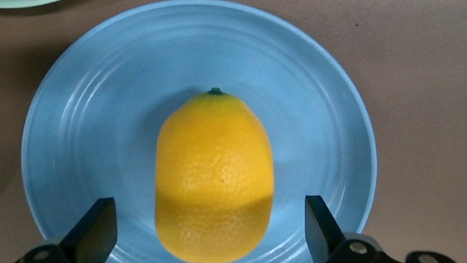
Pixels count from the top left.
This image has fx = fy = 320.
[request] What's the planar correction from the current tool axis to the yellow lemon?
[reply] Right by 3 millimeters, up by 26 millimeters.
[request] Measure the gap from the fingertips to the blue plate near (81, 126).
[reply] 86 millimeters.
